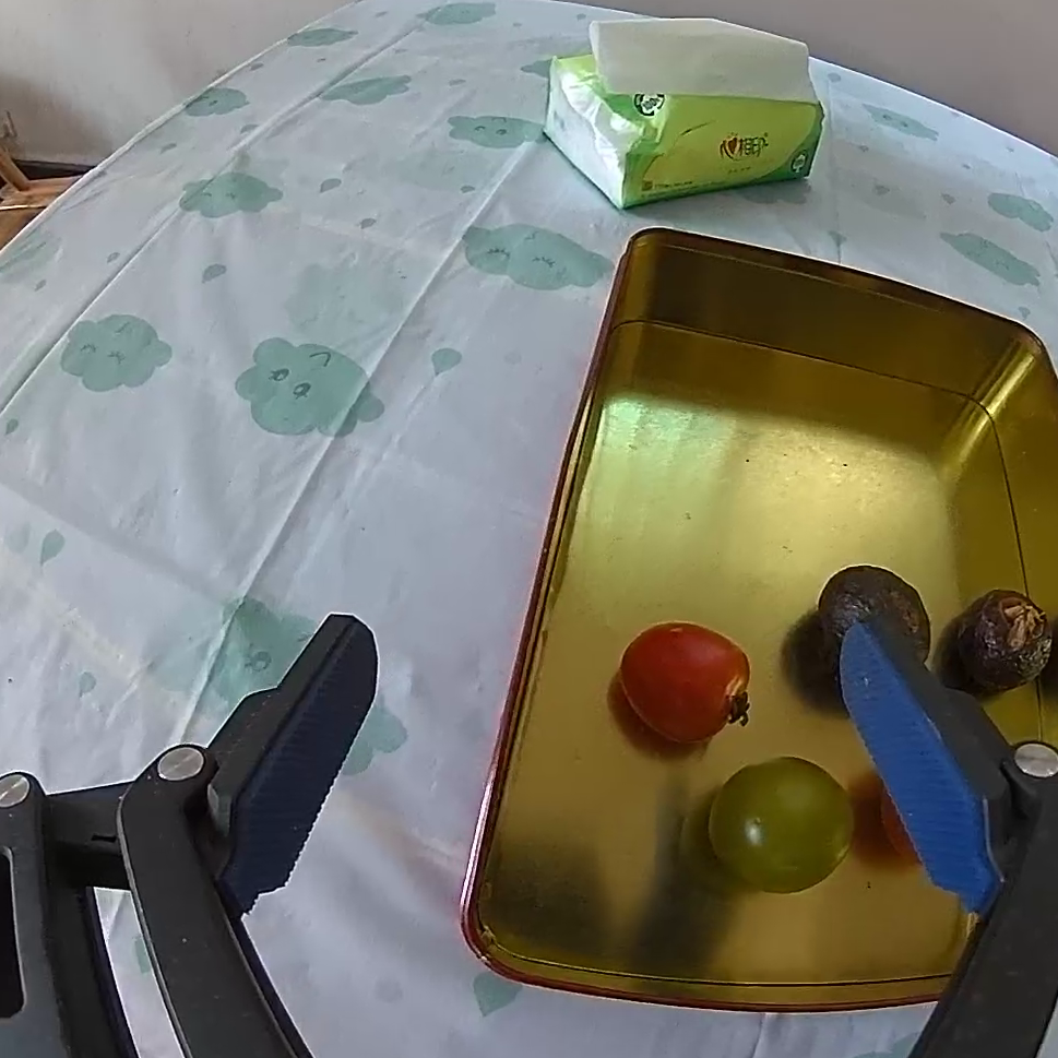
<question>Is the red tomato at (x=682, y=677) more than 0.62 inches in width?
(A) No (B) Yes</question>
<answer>(B) Yes</answer>
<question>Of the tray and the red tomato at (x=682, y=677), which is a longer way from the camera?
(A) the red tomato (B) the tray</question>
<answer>(B) the tray</answer>
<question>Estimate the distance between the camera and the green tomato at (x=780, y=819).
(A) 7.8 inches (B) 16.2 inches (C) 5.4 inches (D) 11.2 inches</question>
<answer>(C) 5.4 inches</answer>
